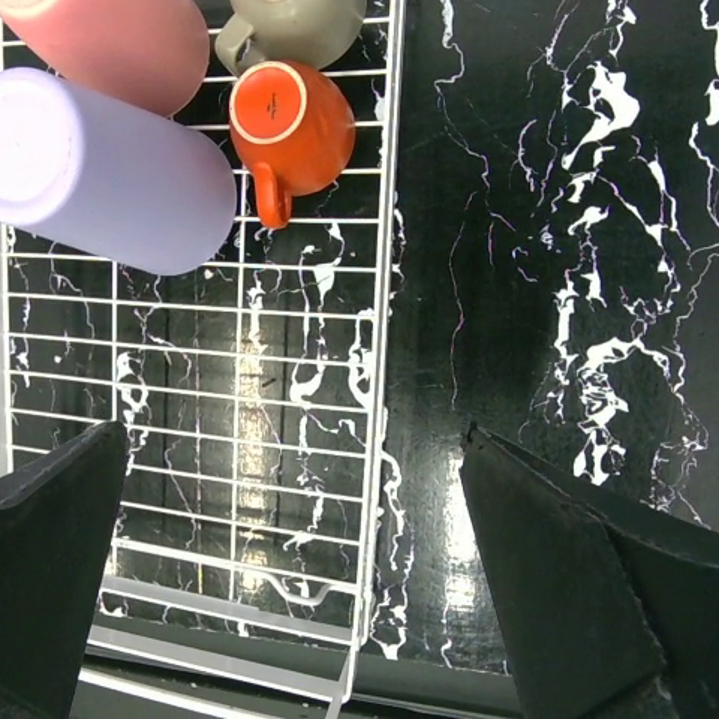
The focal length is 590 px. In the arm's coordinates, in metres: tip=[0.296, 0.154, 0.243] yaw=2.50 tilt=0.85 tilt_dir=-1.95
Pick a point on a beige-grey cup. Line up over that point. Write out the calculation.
Beige-grey cup: at (312, 33)
Going straight down, the gripper lands at: (398, 375)
Gap right in the picture ~ -0.031 m
Gap up in the picture ~ 0.172 m
Picture right, in the arm's axes = (cos(yaw), sin(yaw)) = (cos(2.50), sin(2.50)) = (-0.801, 0.598)
Picture up, in the arm's axes = (-sin(yaw), cos(yaw)) = (-0.598, -0.801)
Move = gap right * picture right + gap up * picture up = -0.031 * (-0.801, 0.598) + 0.172 * (-0.598, -0.801) = (-0.078, -0.156) m
Goal = tip + move = (0.296, 0.154) + (-0.078, -0.156) = (0.218, -0.002) m
Length of the move = sqrt((-0.078)**2 + (-0.156)**2) = 0.174 m
Already lined up (within 0.02 m)? 0.174 >= 0.02, so no
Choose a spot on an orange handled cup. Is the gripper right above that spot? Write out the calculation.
Orange handled cup: at (292, 119)
Going straight down, the gripper lands at: (398, 375)
Gap right in the picture ~ -0.037 m
Gap up in the picture ~ 0.126 m
Picture right, in the arm's axes = (cos(yaw), sin(yaw)) = (cos(2.50), sin(2.50)) = (-0.801, 0.598)
Picture up, in the arm's axes = (-sin(yaw), cos(yaw)) = (-0.598, -0.801)
Move = gap right * picture right + gap up * picture up = -0.037 * (-0.801, 0.598) + 0.126 * (-0.598, -0.801) = (-0.046, -0.123) m
Goal = tip + move = (0.296, 0.154) + (-0.046, -0.123) = (0.250, 0.031) m
Length of the move = sqrt((-0.046)**2 + (-0.123)**2) = 0.131 m
Lined up (within 0.02 m)? 0.131 >= 0.02, so no
